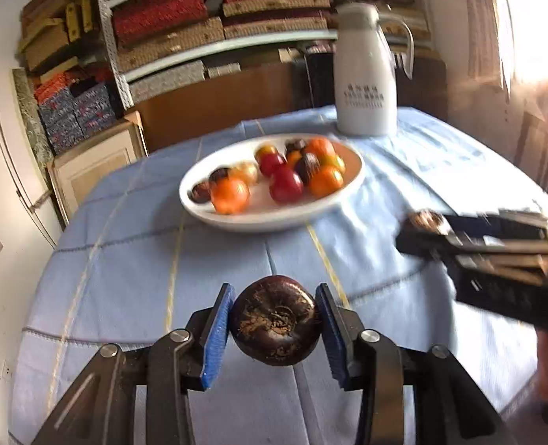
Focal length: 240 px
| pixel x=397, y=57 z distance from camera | 105.0 cm |
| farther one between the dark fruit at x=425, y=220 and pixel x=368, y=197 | pixel x=368, y=197 |
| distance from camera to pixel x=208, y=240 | 27.9 cm |
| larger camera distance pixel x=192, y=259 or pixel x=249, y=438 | pixel x=192, y=259 |
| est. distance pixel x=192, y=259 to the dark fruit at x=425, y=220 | 23.0 cm |
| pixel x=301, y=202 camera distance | 29.2 cm |
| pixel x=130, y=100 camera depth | 96.9 cm |
